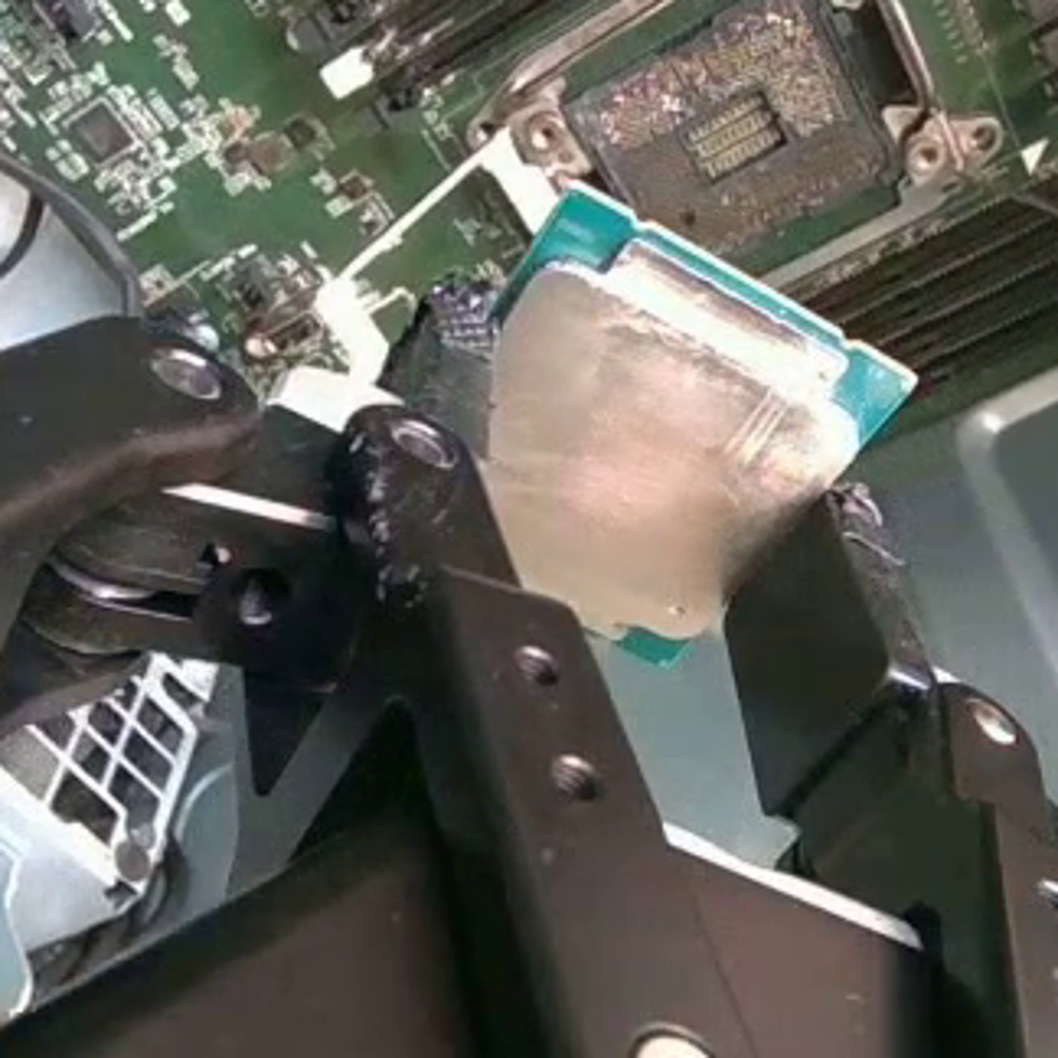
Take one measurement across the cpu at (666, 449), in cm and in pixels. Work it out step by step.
True size ≈ 3.9 cm
Endpoints: (494, 348), (784, 519)
Apparent size = sqrt((784 - 494)^2 + (519 - 348)^2) = 337 px
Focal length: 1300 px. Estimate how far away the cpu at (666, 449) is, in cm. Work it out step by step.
Depth = focal length * true size / apparent size = 1300 * 3.9 / 337 = 15.0 cm
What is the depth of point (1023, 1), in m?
0.264
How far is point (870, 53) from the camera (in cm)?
27.3
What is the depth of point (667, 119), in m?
0.279
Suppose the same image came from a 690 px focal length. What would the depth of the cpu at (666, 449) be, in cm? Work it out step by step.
Depth = focal length * true size / apparent size = 690 * 3.9 / 337 = 8.0 cm
